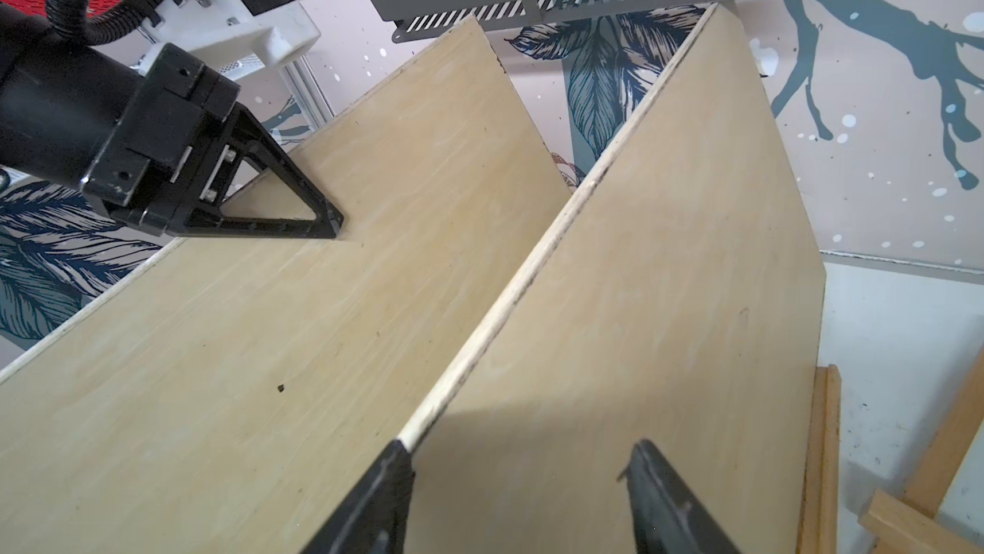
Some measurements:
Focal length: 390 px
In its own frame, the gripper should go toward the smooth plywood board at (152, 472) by 183 mm to the left and 94 mm down.
